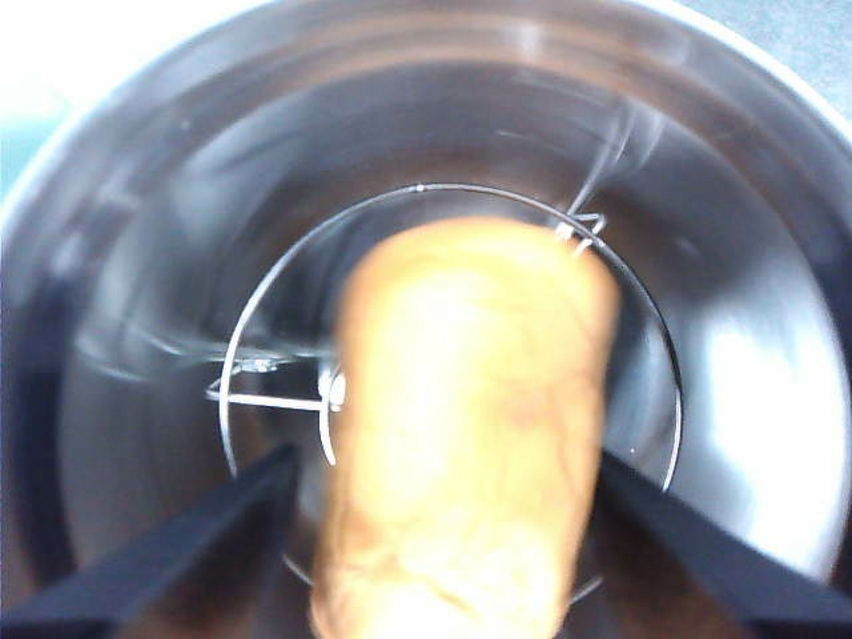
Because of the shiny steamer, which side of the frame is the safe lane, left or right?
Left
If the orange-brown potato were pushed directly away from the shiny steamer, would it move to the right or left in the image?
Left
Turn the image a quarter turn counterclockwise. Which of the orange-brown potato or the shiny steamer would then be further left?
The shiny steamer
